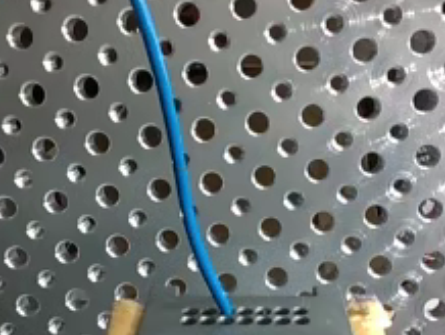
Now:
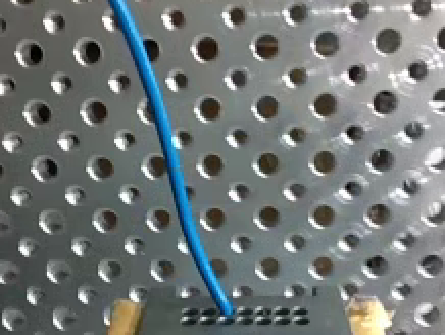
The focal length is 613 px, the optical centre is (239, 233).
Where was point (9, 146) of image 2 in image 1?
[20, 182]
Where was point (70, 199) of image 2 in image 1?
[81, 228]
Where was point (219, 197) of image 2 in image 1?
[222, 212]
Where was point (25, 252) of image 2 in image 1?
[43, 283]
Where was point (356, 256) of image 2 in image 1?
[358, 258]
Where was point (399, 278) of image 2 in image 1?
[402, 276]
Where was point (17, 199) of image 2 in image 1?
[31, 233]
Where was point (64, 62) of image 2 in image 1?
[65, 98]
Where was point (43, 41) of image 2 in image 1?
[44, 81]
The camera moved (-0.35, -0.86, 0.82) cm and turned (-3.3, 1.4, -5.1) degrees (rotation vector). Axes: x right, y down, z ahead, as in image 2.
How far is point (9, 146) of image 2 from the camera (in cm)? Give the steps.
Same point in image 1: (20, 182)
Lens distortion: small
Without the rotation = (20, 182) rotated by (3.3, -1.4, 5.1) degrees = (8, 125)
Disparity in y = 125 - 146 = -21 px
Pixels from centre = 125 - 233 = -108 px
Depth = (focal length * move down - pixels from centre * move ahead) / disparity = (613 * (-0.86) - (-108) * 0.82) / (-21) = (-527.18 - (-88.56)) / (-21) = -438.62 / (-21) = 20.9 cm
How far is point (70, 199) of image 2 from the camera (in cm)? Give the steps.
Same point in image 1: (81, 228)
Lens distortion: small
Without the rotation = (81, 228) rotated by (3.3, -1.4, 5.1) degrees = (67, 178)
Disparity in y = 178 - 199 = -21 px
Pixels from centre = 178 - 233 = -55 px
Depth = (focal length * move down - pixels from centre * move ahead) / disparity = (613 * (-0.86) - (-55) * 0.82) / (-21) = (-527.18 - (-45.1)) / (-21) = -482.08 / (-21) = 23.0 cm
